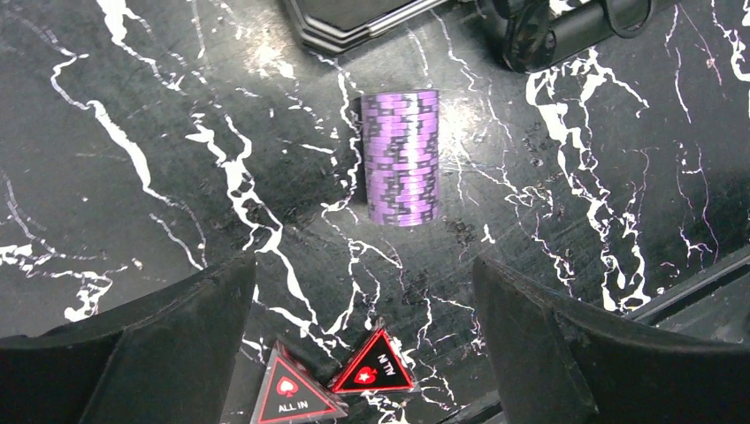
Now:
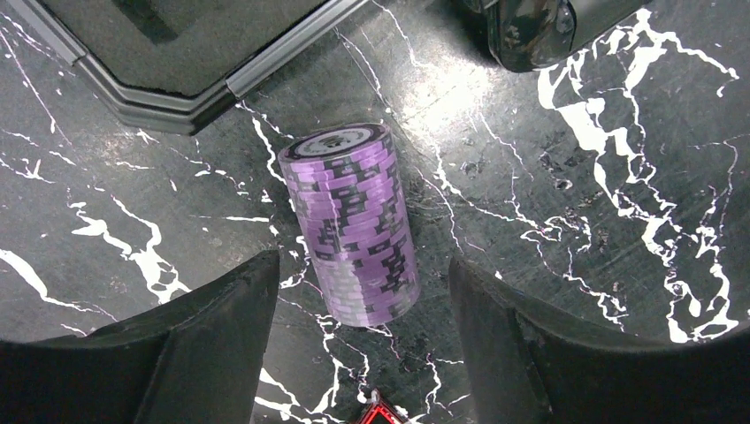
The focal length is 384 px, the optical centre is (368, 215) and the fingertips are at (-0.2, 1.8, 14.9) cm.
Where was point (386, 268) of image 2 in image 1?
[425, 181]
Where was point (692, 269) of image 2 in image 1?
[619, 247]
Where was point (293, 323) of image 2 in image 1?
[329, 244]
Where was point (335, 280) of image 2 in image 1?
[388, 186]
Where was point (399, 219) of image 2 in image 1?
[437, 149]
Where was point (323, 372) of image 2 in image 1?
[343, 294]
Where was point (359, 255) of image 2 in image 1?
[409, 167]
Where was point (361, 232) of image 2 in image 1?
[414, 149]
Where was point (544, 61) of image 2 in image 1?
[533, 67]
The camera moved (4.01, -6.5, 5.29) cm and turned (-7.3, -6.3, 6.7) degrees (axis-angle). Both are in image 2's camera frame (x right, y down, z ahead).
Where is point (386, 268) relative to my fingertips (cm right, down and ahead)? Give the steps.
In image 1: (425, 181)
Lens distortion: small
Corrected for the turn = (425, 181) rotated by (7.3, 6.3, -6.7) degrees = (463, 120)
Parallax in y = 120 − 268 = -148 px
Pixels from centre = 120 − 215 = -95 px
Depth = (focal length × move down − pixels from centre × move ahead) / parallax = (384 × (-6.5) − (-95) × 5.29) / (-148) = (-2496 − (-502.55)) / (-148) = -1993.45 / (-148) = 13.5 cm
Right of the camera = (x − centre x) × depth / focal length = (386 − 368) × 13.5 / 384 = 0.6 cm
Down from the camera = (y − centre y) × depth / focal length = (268 − 215) × 13.5 / 384 = 1.9 cm
Offset = (right, down, depth) − fingertips = (0.6, 1.9, 13.5) − (-0.2, 1.8, 14.9) = (0.8, 0.1, -1.4) cm
Between the fingers? maybe
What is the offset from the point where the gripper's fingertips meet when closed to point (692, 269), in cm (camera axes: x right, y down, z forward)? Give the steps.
In image 1: (619, 247)
Lens distortion: small
Corrected for the turn = (619, 247) rotated by (7.3, 6.3, -6.7) degrees = (684, 164)
Parallax in y = 164 − 269 = -105 px
Pixels from centre = 164 − 215 = -51 px
Depth = (focal length × move down − pixels from centre × move ahead) / parallax = (384 × (-6.5) − (-51) × 5.29) / (-105) = (-2496 − (-269.79)) / (-105) = -2226.21 / (-105) = 21.2 cm
Right of the camera ≈ 18.2 cm
Down from the camera ≈ 3.0 cm
Offset = (right, down, depth) − fingertips = (18.2, 3.0, 21.2) − (-0.2, 1.8, 14.9) = (18.4, 1.2, 6.3) cm
Between the fingers? no
